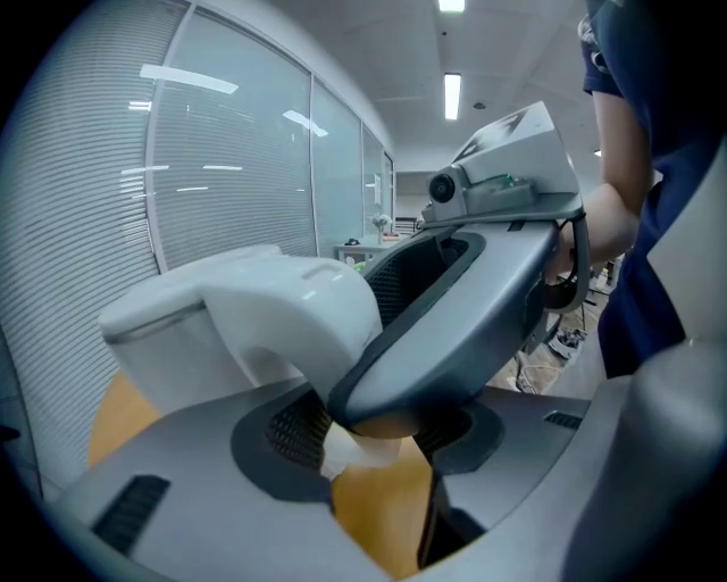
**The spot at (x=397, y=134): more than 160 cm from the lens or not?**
yes

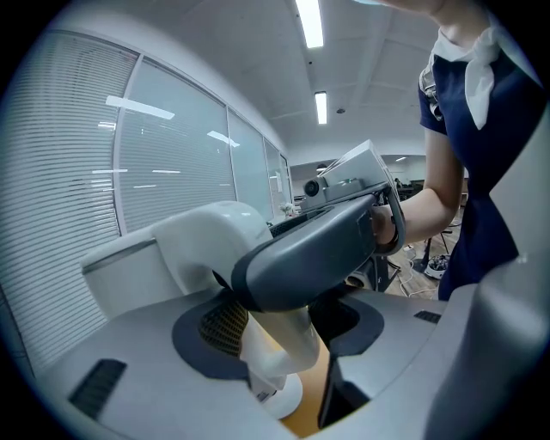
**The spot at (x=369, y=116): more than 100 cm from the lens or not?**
yes

